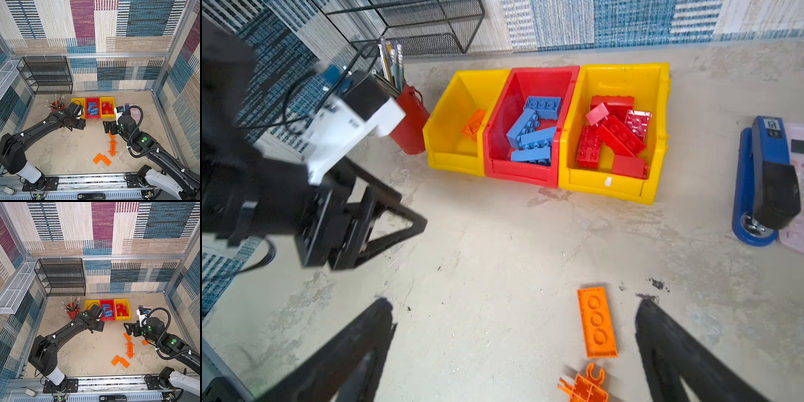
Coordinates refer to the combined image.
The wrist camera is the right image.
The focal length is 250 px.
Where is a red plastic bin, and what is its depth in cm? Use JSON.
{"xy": [520, 175], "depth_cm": 37.7}
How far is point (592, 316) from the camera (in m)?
0.283
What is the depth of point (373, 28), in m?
0.706
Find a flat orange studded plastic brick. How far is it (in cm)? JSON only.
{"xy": [597, 321], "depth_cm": 27.9}
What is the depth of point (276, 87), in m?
0.582
